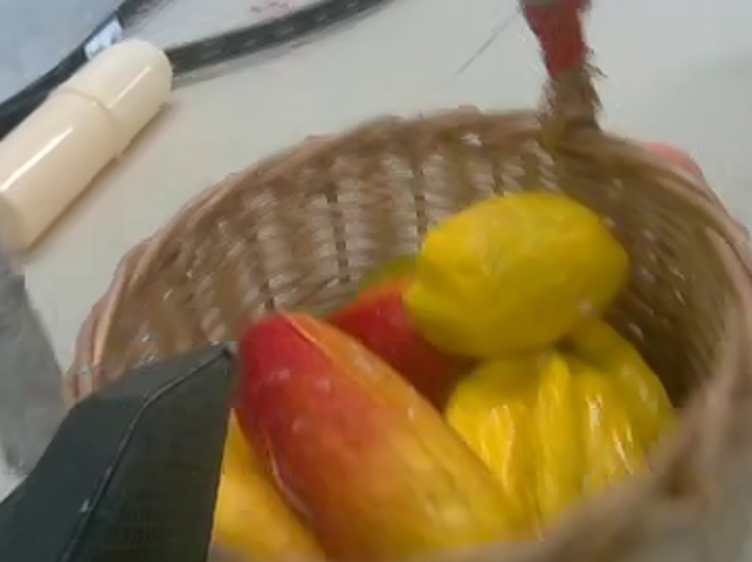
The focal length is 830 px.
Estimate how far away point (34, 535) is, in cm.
6.2
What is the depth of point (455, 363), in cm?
25.2
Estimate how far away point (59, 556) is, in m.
0.060
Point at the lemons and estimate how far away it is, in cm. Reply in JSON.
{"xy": [515, 273], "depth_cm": 23.6}
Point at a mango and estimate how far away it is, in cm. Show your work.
Position in the image: (365, 458)
Endpoints: (292, 506), (422, 398)
Span in pixels = √((422 − 292)² + (506 − 398)²) = 169 px
Actual span ≈ 4.4 cm
Depth = focal length × actual span ÷ span in pixels = 830 × 4.4 ÷ 169 = 21.6 cm
